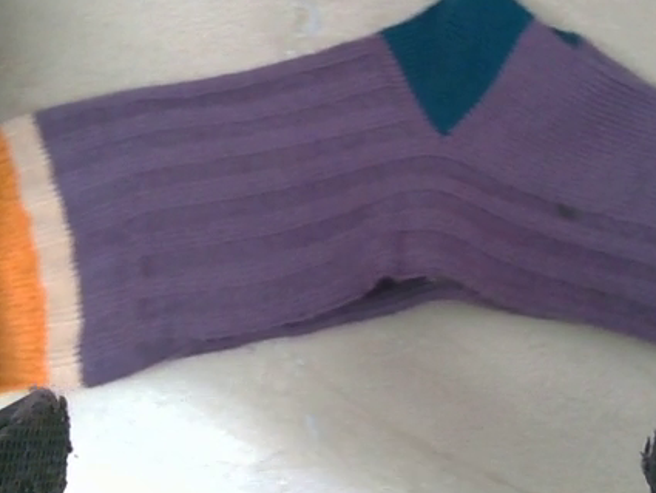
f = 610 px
> From the purple socks @ <374, 229>, how far is the surface at <312, 195>? Tell me briefly.
approx 2.3 centimeters
> What depth does the camera see the surface at <295, 36> at? Tell me briefly.
I'd estimate 20.4 centimeters.
> Need depth of the purple socks @ <374, 229> from the camera. Tell me briefly.
About 18.8 centimeters from the camera.
> From this vantage point, how far off is the surface at <312, 164>? Tell me briefly.
It's 19.5 centimeters away.
> Could you estimate how far the surface at <145, 57> is from the camera? Tell me briefly.
It's 20.9 centimeters away.
> What is the depth value of the surface at <483, 370>? Tell me briefly.
Approximately 18.1 centimeters.
> How far is the surface at <131, 459> from the surface at <295, 36>? Tell me briefly.
approx 14.5 centimeters
> What distance is the surface at <210, 221> from the camera at? Tell me briefly.
Depth: 19.6 centimeters.
